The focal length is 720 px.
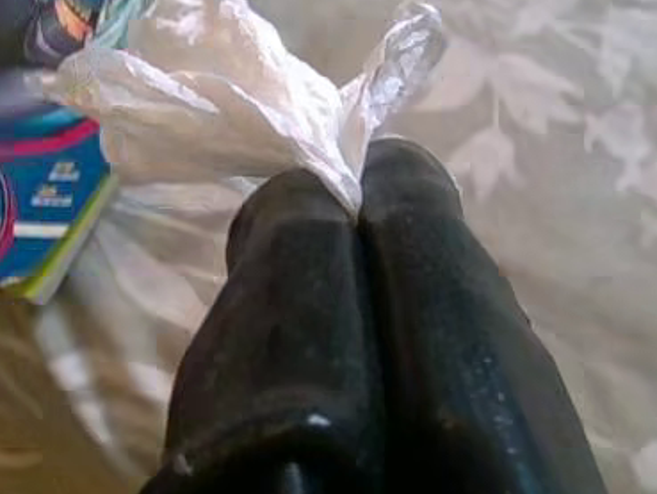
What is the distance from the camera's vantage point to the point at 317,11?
0.29 meters

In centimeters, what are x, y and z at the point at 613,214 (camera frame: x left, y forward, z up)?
(-11.4, 28.7, 1.3)

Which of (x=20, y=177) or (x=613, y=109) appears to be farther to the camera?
(x=613, y=109)

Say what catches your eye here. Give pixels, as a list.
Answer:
- crumpled clear plastic wrapper (227, 88)

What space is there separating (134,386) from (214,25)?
18.8 centimetres

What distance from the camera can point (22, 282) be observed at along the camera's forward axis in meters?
0.24

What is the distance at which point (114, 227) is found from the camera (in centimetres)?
25.9

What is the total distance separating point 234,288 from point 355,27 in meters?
0.24

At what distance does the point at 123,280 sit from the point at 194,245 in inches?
1.11

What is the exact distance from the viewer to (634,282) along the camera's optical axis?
0.927 feet

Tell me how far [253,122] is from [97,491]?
24.0 cm

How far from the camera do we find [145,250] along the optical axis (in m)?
0.26

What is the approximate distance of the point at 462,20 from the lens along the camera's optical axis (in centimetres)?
29.6

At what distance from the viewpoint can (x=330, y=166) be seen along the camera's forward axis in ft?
0.27

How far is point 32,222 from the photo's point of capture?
0.795 ft

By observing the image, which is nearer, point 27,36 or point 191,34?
point 191,34

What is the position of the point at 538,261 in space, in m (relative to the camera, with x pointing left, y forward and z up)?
(-0.081, 0.279, -0.006)
